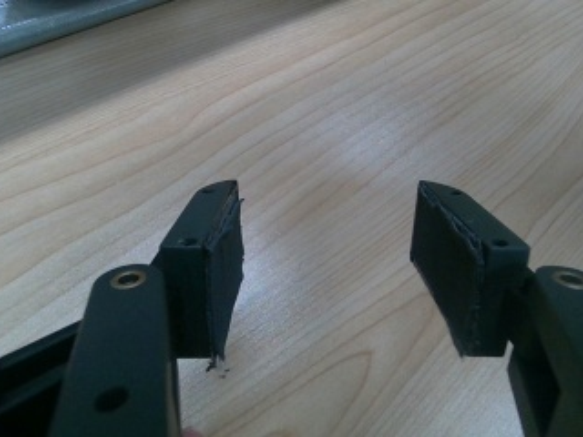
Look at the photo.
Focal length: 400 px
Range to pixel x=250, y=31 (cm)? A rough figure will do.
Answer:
It's 21 centimetres away.
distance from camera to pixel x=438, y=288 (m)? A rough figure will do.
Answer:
Estimated at 0.10 metres.
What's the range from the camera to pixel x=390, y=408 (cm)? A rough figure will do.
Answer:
Close to 14 centimetres.
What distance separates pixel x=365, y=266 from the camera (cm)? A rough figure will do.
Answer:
Close to 16 centimetres.
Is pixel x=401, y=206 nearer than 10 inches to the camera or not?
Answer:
Yes.
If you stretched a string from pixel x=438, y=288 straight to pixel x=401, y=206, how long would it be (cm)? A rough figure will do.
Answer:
Best guess: 8 centimetres.
